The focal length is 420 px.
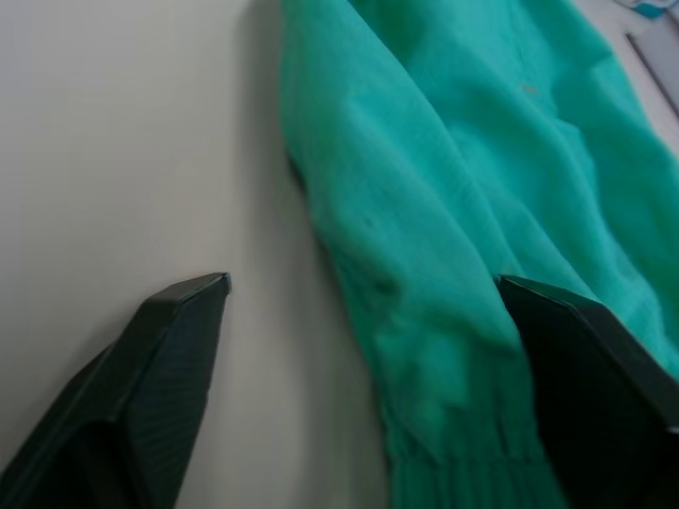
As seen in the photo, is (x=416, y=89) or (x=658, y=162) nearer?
(x=416, y=89)

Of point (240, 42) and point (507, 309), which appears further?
point (240, 42)

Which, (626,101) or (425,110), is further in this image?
(626,101)

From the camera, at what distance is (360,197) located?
86mm

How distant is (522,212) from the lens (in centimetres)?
11.9

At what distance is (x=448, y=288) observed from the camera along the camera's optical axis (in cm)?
7.9

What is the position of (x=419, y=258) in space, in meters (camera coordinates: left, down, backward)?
(-0.015, 0.001, -0.081)

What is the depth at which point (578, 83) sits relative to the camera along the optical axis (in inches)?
7.98

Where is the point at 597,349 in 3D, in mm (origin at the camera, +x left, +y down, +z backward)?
(-40, 15, -64)

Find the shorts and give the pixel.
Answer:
(477, 212)

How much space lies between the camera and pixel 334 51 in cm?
10.2

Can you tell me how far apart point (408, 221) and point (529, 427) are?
44mm

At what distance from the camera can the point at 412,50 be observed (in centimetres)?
13.3

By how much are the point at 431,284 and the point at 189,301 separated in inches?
1.75

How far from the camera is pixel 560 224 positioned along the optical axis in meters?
0.130

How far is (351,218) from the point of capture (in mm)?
85

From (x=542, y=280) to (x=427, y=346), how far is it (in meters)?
0.050

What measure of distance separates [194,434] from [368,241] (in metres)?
0.049
